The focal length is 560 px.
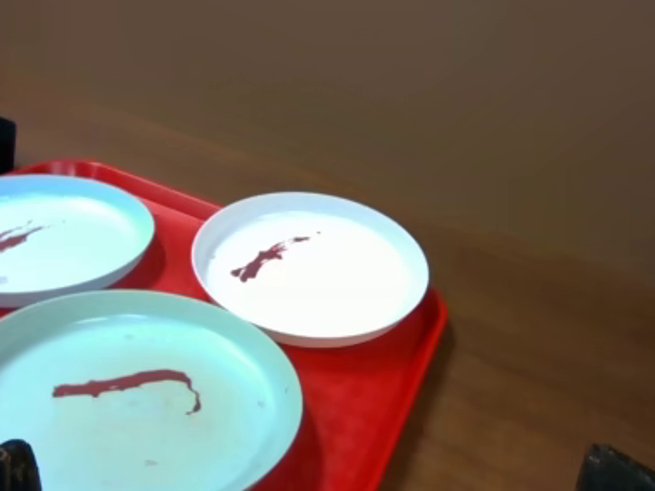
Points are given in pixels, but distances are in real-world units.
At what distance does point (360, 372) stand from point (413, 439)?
0.193ft

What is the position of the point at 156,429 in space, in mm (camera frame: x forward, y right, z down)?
(293, -92, 98)

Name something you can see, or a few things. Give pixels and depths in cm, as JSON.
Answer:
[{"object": "blue plate", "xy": [118, 408], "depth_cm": 30.0}]

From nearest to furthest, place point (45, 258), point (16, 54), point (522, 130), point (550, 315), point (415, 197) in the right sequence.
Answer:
point (45, 258) → point (550, 315) → point (522, 130) → point (415, 197) → point (16, 54)

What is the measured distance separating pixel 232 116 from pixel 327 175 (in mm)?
139

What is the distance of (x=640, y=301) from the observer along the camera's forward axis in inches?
21.19

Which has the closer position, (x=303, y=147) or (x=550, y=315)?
(x=550, y=315)

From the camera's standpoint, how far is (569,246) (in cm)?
59.2

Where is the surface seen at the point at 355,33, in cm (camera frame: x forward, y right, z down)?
(58.9, 2.8, -21.9)

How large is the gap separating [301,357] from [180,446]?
0.114 metres

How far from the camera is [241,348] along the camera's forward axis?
0.361 m

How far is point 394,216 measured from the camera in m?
0.606

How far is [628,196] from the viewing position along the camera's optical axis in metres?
0.551

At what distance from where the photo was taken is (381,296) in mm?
440

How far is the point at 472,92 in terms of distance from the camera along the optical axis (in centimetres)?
56.9

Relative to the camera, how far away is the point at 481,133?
581 mm

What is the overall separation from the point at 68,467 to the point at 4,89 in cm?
65.3

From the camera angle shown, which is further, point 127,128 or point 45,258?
point 127,128
